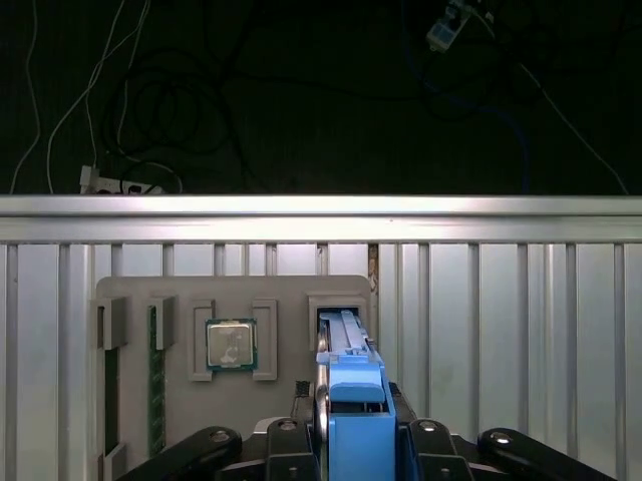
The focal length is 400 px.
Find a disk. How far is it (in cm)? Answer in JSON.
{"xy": [356, 401], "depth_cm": 13.1}
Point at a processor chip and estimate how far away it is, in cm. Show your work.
Pixel: (232, 344)
Edge pixels: (230, 320), (231, 370)
Apparent size = √((231 - 230)² + (370 - 320)²) = 50 px
Actual size ≈ 3.7 cm
Distance = focal length · actual size / apparent size = 400 · 3.7 / 50 = 29.6 cm
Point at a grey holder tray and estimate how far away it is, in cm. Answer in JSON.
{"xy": [281, 291], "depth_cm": 29.9}
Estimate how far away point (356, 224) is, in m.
0.312
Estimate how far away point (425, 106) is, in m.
1.161
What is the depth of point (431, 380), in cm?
31.2
